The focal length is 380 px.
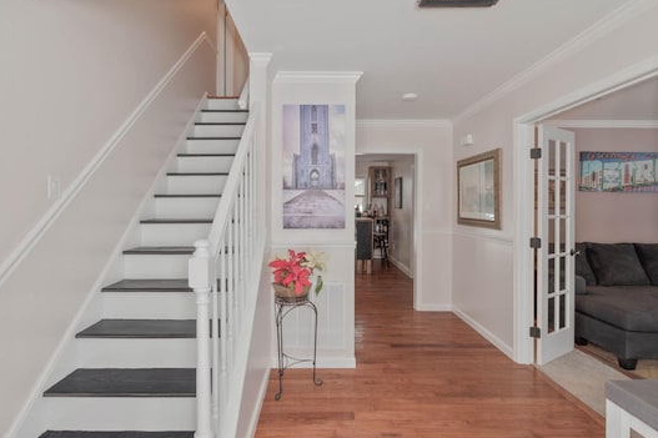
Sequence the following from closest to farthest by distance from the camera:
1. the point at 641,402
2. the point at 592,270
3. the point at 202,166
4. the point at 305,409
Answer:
1. the point at 641,402
2. the point at 305,409
3. the point at 202,166
4. the point at 592,270

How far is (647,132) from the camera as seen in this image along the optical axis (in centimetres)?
460

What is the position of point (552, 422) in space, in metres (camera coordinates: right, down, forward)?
(1.35, 1.23, 2.39)

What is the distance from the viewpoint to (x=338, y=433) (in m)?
2.21

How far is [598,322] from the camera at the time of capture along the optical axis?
11.2 feet

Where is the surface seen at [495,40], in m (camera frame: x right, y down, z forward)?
(1.02, -1.11, 2.35)

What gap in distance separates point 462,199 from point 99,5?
3.81 metres

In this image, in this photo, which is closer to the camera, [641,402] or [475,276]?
[641,402]

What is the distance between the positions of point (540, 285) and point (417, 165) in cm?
208

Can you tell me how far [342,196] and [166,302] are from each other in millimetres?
1548

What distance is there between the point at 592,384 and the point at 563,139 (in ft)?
6.43

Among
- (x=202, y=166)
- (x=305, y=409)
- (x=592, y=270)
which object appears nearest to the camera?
(x=305, y=409)

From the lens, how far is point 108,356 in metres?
1.90

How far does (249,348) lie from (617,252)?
4100mm

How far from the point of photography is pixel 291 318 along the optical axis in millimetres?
3065

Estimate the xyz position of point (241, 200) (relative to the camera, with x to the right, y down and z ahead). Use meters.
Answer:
(-0.48, -0.10, 2.03)

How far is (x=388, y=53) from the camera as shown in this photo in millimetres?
2512

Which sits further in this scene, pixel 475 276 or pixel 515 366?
pixel 475 276

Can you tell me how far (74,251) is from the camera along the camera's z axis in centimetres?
189

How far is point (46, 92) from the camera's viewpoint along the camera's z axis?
170 centimetres

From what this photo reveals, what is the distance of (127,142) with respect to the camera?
2.40 metres

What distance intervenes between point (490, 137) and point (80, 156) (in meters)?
3.39

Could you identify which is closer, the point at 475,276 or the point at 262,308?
the point at 262,308
